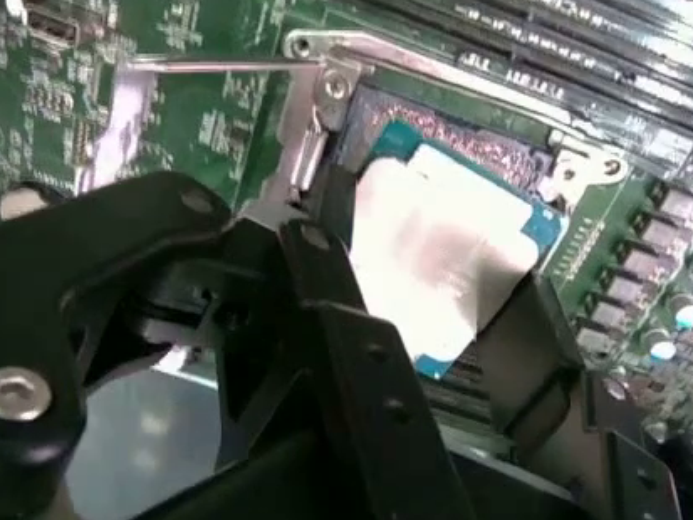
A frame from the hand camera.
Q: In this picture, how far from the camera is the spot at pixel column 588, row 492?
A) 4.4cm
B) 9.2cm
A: B)
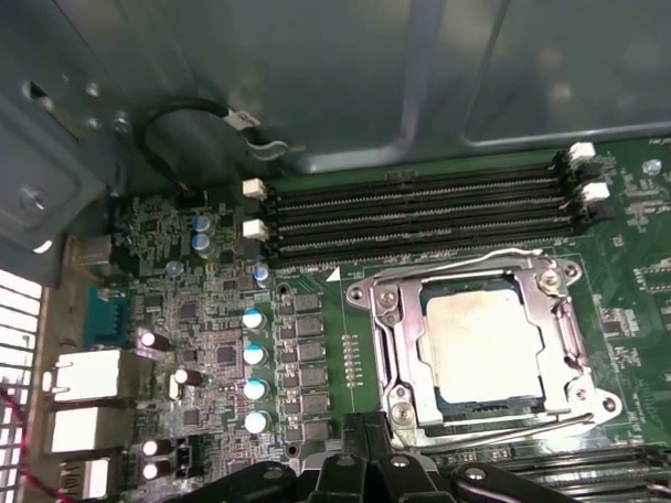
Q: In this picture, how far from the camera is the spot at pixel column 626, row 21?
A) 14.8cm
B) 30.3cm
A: A)
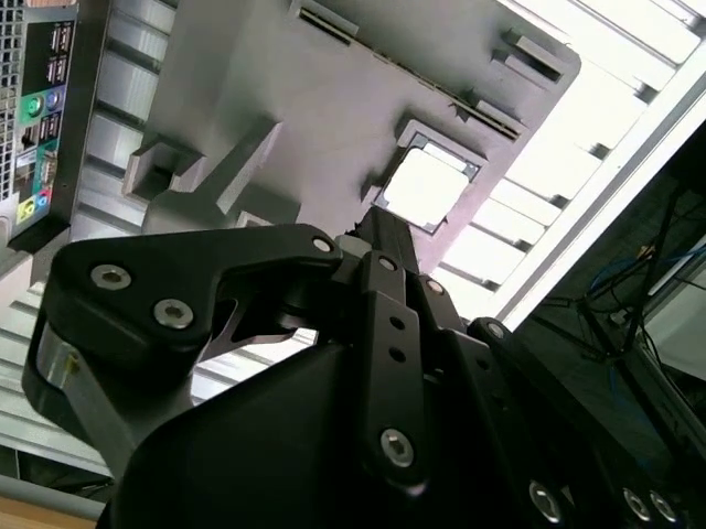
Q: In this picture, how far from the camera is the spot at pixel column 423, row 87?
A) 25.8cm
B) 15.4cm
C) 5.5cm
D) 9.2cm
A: A)
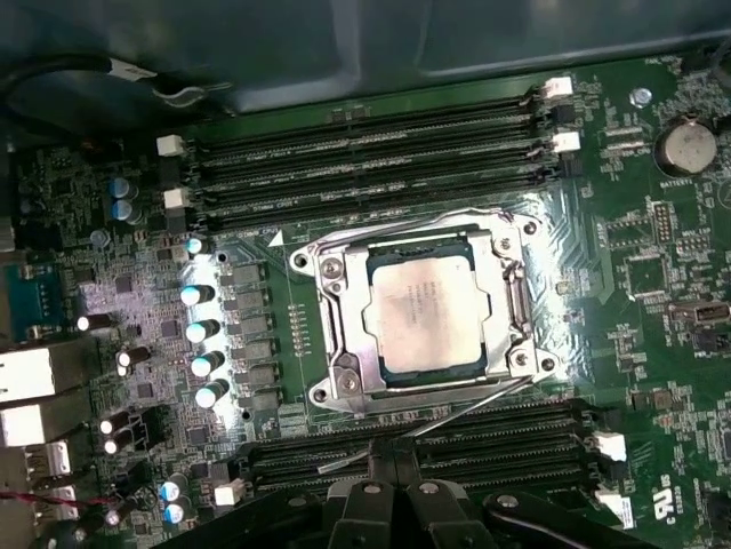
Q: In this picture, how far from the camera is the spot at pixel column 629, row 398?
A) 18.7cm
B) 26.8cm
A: A)
